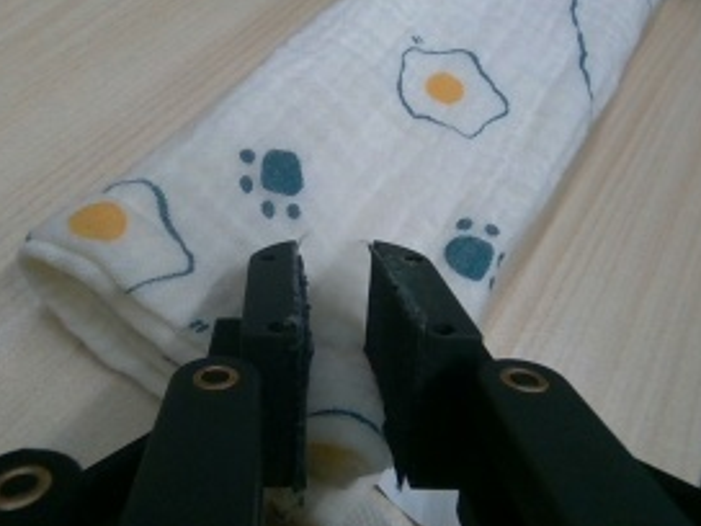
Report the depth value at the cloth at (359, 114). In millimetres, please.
131
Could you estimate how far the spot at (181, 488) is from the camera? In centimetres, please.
5.1
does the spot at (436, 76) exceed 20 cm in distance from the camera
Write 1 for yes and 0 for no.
0
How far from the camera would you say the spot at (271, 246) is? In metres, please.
0.095
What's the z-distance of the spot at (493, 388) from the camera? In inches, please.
2.8
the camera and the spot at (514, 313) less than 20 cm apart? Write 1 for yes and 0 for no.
1
